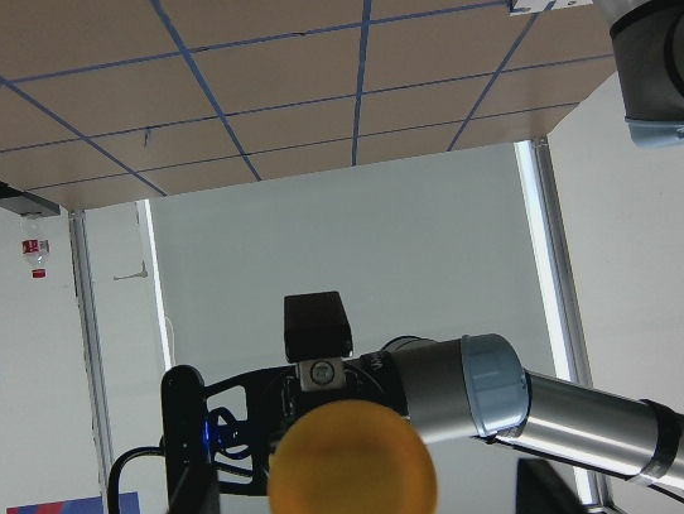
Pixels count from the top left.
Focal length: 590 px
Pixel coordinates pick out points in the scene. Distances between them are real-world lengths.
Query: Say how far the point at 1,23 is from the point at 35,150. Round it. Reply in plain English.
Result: The Euclidean distance from the point at 1,23 to the point at 35,150 measures 43 centimetres.
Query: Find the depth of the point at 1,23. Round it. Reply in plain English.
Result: The z-distance from the camera to the point at 1,23 is 63 centimetres.
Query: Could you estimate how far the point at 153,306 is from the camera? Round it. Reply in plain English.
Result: The point at 153,306 appears at a camera distance of 260 centimetres.
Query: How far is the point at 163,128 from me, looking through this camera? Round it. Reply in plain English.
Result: The point at 163,128 sits 101 centimetres from the camera.
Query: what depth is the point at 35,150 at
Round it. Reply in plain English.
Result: The point at 35,150 has a depth from the camera of 102 centimetres.
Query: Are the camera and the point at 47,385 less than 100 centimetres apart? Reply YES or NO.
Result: NO
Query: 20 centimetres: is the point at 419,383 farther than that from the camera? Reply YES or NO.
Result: YES
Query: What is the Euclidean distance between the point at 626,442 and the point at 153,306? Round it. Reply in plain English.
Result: Measured point to point, the point at 626,442 and the point at 153,306 are 232 centimetres apart.
